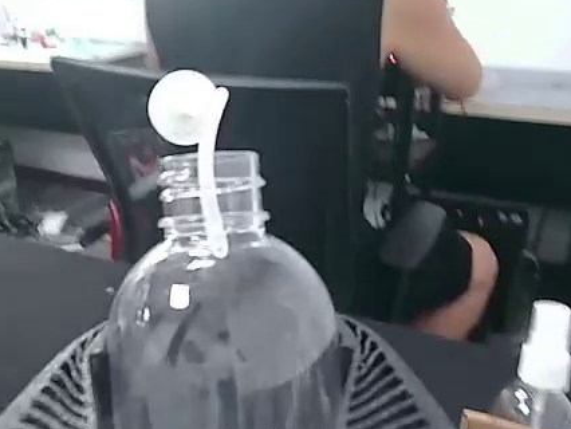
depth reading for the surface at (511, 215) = 1.66 m
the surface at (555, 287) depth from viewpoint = 1.78 m
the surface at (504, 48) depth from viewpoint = 1.73 m
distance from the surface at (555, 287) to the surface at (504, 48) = 0.68 m
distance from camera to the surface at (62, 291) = 0.59 m
